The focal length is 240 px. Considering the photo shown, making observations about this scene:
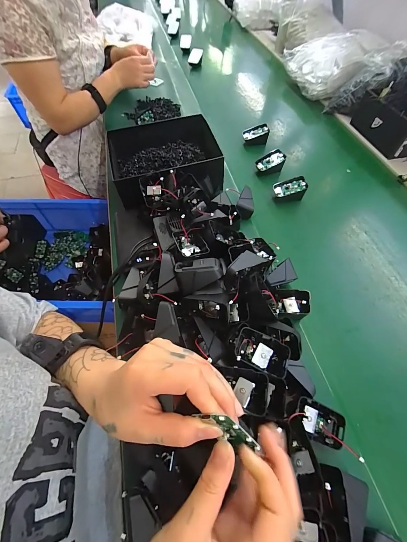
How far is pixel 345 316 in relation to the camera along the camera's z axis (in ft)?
1.37

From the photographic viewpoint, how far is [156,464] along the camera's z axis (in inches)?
11.63

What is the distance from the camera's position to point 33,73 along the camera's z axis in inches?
22.75

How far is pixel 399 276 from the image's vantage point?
458 mm

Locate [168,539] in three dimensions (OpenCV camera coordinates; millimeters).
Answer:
(-22, 174, 158)

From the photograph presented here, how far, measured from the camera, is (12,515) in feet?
0.54

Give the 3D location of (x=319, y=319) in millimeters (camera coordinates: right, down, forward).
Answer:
(197, 83, 413)

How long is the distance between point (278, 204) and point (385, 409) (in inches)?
16.72

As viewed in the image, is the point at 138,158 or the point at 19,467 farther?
the point at 138,158

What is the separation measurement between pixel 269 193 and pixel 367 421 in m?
0.47

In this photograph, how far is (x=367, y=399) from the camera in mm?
355

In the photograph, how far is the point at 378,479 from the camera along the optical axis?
0.30 metres

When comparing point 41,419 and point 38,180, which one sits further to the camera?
point 38,180

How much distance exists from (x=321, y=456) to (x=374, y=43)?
112.8 cm

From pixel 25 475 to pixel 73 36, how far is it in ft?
3.01

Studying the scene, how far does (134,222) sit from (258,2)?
1.51m

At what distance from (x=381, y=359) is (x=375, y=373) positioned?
0.083 ft

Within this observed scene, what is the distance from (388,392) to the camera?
35.8 cm

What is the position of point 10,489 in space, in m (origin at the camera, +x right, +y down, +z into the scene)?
(-0.134, 0.152, 0.169)

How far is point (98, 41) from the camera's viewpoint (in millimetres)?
722

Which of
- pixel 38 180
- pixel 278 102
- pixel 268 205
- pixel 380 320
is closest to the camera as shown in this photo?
pixel 380 320

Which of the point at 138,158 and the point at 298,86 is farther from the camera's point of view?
the point at 298,86

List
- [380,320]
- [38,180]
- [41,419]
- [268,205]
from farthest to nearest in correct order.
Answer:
[38,180] > [268,205] > [380,320] > [41,419]
